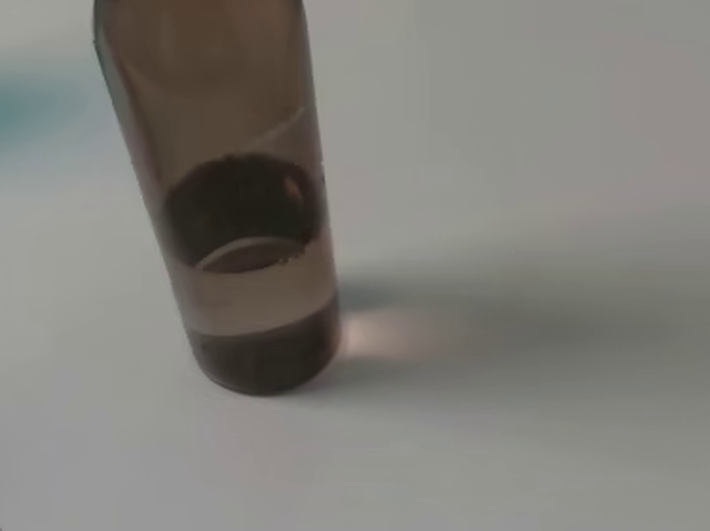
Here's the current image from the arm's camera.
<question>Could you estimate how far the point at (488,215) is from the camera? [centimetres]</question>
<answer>52.0 centimetres.</answer>
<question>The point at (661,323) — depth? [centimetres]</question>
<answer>47.0 centimetres.</answer>
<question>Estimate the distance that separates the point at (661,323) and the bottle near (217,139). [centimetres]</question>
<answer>20.9 centimetres.</answer>
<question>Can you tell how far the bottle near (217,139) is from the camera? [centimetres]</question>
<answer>36.9 centimetres.</answer>
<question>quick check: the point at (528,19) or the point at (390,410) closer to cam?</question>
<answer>The point at (390,410).</answer>
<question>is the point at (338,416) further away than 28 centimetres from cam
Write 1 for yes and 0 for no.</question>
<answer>1</answer>
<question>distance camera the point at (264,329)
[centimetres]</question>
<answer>44.0 centimetres.</answer>
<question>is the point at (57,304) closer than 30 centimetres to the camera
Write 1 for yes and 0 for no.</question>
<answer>0</answer>
